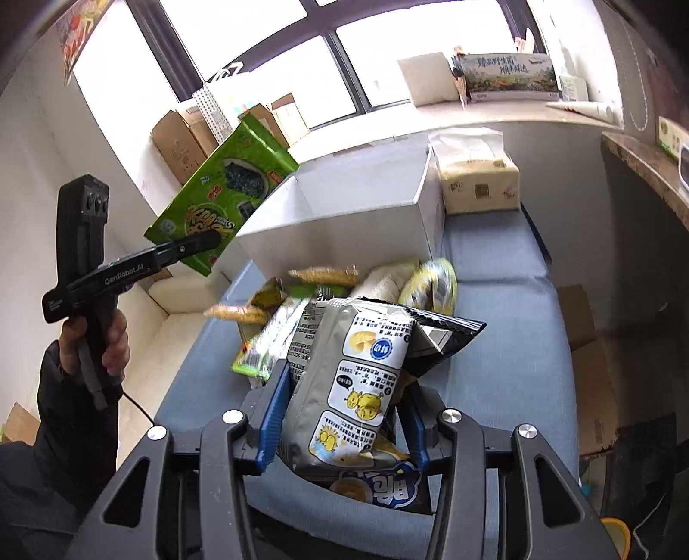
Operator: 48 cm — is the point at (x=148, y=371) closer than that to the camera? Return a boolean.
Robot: false
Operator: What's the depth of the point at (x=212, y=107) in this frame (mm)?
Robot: 688
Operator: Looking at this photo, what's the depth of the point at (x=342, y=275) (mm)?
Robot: 312
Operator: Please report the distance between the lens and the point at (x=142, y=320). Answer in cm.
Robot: 109.4
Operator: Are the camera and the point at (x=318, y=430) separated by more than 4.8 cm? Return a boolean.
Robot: true
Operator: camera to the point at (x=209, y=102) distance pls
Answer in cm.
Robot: 67.0
